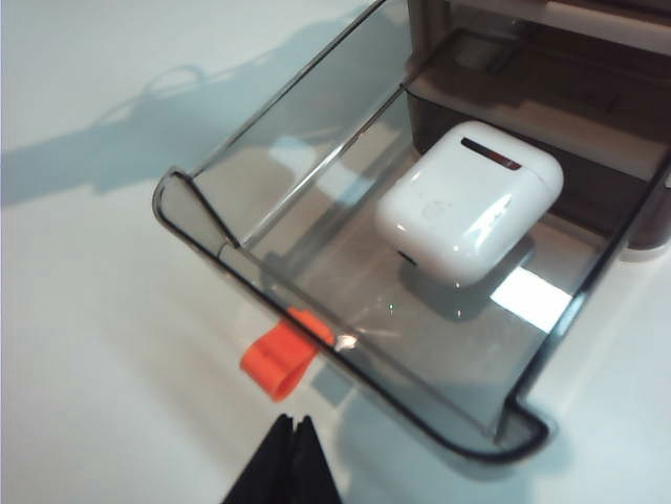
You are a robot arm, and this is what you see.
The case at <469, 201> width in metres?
0.052m

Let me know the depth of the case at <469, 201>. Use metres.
0.144m

